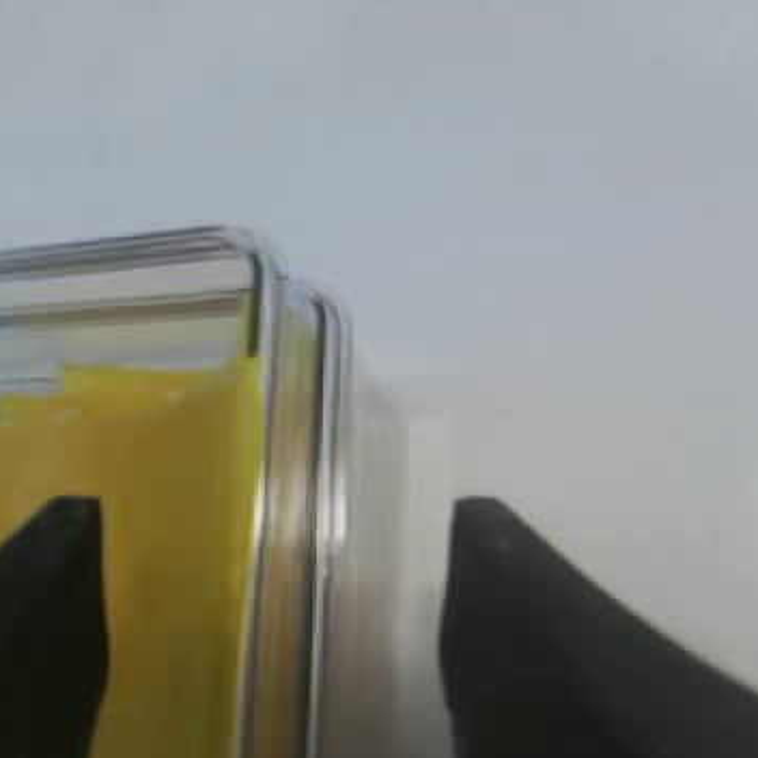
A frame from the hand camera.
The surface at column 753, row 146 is 0 mm above the table.
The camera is 193 mm above the table.
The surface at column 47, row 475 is 38 mm above the table.
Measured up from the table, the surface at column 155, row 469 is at 52 mm.
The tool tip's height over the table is 79 mm.
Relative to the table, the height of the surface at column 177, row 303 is 57 mm.
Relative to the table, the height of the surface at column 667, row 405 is 0 mm.
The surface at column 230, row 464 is 64 mm above the table.
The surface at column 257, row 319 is 69 mm above the table.
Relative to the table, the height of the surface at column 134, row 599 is 54 mm.
